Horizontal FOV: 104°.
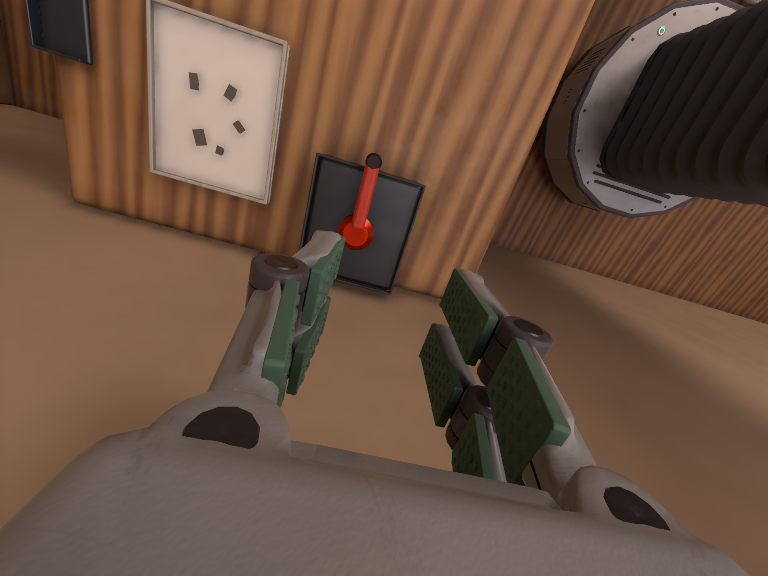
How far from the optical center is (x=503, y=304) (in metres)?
0.65

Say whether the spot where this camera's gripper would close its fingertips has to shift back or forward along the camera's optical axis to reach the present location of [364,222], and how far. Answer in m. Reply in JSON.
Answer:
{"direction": "forward", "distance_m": 0.294}

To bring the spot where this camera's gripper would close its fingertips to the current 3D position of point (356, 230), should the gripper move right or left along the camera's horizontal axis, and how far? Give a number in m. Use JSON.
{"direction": "left", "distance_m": 0.040}

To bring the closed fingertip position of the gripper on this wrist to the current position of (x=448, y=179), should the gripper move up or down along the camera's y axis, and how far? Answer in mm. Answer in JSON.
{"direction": "up", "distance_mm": 187}

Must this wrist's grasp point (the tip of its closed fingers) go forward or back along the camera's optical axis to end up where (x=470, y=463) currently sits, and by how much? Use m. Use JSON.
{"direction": "back", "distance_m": 0.042}

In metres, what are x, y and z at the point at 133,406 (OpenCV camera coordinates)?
(-0.181, 0.086, 0.218)

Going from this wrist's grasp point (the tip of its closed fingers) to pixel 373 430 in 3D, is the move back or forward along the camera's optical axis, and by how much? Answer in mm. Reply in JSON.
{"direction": "forward", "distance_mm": 130}

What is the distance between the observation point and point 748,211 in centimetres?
129.1

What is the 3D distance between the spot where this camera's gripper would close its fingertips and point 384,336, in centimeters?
27.5

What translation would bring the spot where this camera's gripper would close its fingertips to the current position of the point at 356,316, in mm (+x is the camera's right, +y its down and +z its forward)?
(-40, 28, 297)

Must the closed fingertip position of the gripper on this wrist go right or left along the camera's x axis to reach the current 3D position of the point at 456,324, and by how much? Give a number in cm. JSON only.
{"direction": "right", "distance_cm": 2.8}

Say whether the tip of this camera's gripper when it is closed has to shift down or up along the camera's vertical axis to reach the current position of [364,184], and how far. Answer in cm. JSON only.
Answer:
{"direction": "up", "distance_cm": 15.0}

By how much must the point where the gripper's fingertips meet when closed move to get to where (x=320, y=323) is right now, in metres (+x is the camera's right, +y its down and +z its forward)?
(-0.028, 0.002, 0.000)

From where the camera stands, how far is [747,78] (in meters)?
0.60

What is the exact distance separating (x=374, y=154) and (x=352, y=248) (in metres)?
0.13

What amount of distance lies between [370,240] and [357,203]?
5.8 centimetres

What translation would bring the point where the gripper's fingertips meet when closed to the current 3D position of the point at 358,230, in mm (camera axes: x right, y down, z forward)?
(-37, -95, 304)

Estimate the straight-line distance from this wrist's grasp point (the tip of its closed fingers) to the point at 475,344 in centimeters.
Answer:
4.2

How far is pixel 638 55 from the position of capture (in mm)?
861

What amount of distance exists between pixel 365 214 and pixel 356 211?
0.51 inches
